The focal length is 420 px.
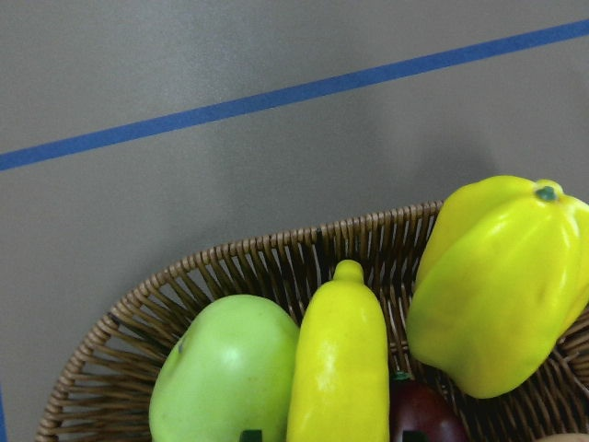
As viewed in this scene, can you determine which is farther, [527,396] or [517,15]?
[517,15]

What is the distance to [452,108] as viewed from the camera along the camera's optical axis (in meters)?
0.26

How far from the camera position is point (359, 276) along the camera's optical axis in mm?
198

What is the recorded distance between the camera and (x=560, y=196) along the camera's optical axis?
15.3 cm

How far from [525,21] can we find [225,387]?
27.3 centimetres

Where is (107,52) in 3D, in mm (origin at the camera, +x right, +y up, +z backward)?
(-116, 103, -261)

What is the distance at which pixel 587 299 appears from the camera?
0.541 feet

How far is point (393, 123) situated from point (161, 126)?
5.46 inches

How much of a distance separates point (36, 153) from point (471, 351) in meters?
0.26

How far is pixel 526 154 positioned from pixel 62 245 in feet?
0.91

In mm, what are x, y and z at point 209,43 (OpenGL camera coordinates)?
(-53, 109, -262)

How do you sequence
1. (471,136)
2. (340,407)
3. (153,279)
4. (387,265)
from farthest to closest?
(471,136)
(387,265)
(153,279)
(340,407)

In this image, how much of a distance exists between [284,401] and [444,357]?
7.1cm

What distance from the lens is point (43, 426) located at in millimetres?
188

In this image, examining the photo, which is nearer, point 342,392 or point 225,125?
point 342,392

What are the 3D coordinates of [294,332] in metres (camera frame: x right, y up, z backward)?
(0.000, -0.047, -0.176)

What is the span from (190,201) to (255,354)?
4.50 inches

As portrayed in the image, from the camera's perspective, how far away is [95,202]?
0.811 feet

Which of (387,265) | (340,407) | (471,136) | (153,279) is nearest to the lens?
(340,407)

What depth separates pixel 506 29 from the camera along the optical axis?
263 millimetres

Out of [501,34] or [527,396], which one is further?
[501,34]

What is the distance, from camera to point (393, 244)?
0.21 m

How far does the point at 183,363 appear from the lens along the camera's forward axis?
168 millimetres
